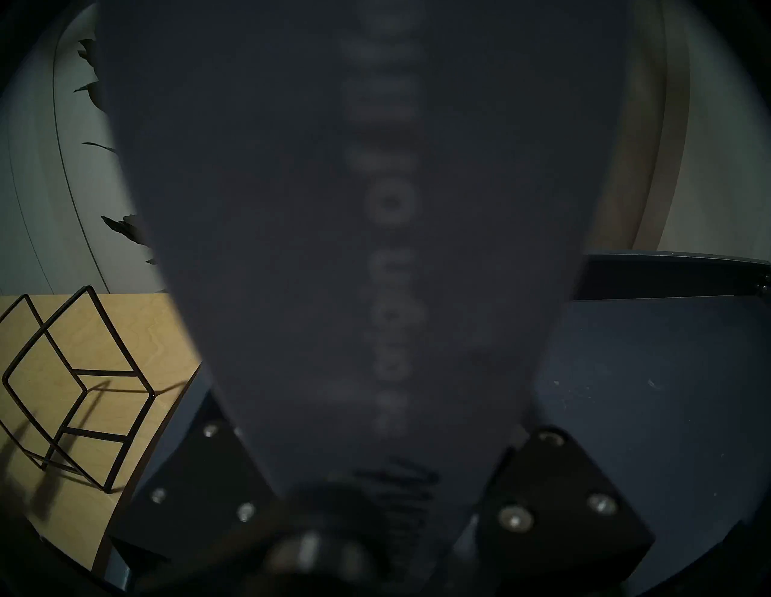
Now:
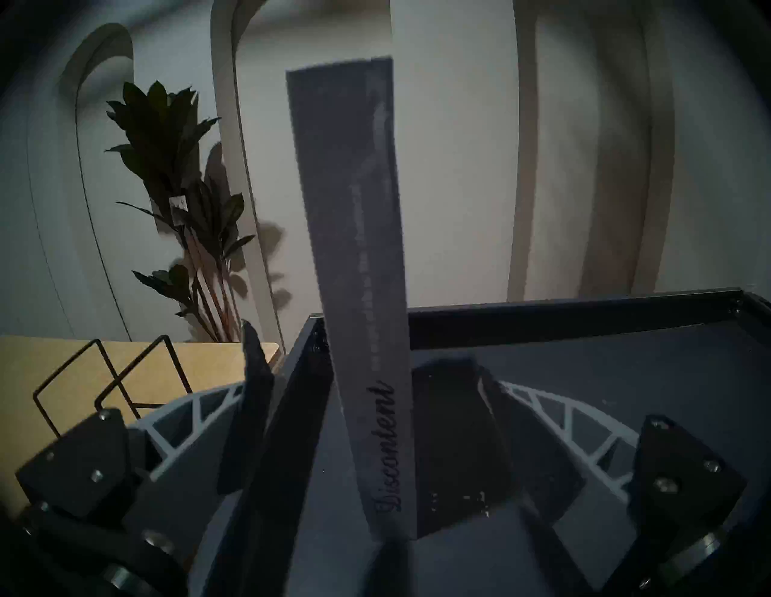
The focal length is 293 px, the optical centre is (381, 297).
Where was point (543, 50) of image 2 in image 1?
out of view
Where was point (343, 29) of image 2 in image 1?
out of view
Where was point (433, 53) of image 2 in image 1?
out of view
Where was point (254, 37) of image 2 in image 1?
out of view
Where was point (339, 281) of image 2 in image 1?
moved
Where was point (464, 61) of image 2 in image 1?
out of view
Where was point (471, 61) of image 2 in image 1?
out of view
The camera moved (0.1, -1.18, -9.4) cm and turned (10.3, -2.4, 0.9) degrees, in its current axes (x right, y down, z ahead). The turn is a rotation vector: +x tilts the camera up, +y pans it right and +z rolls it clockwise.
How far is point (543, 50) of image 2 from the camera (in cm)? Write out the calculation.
Same point in image 1: out of view, so can't triangulate
Depth ≈ 110.3 cm
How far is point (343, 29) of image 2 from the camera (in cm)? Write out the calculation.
Same point in image 1: out of view, so can't triangulate
Depth ≈ 115.2 cm
